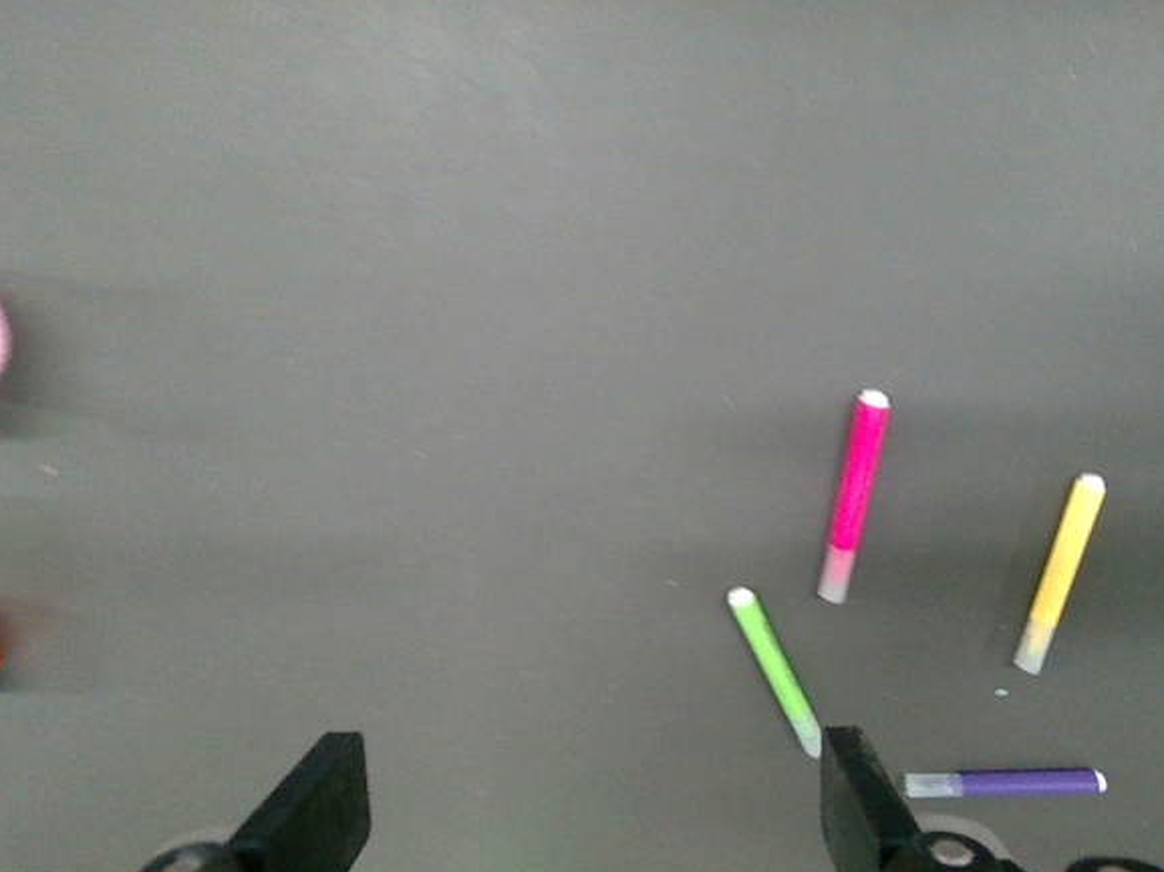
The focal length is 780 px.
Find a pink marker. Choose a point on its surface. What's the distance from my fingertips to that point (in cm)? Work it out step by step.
Where the fingertips would meet: pixel (597, 781), depth ≈ 16.4 cm
Pink marker: pixel (870, 407), depth ≈ 44.8 cm
Forward = object depth - fingertip depth = 44.8 - 16.4 = 28.4 cm
Right of the fingertips ≈ 13.9 cm
Down from the fingertips ≈ -10.7 cm
Distance = sqrt(forward^2 + right^2 + down^2) = sqrt(28.4^2 + 13.9^2 + (-10.7)^2) = 33.4 cm
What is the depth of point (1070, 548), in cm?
46.6
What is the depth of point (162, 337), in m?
0.457
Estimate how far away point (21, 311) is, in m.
0.456
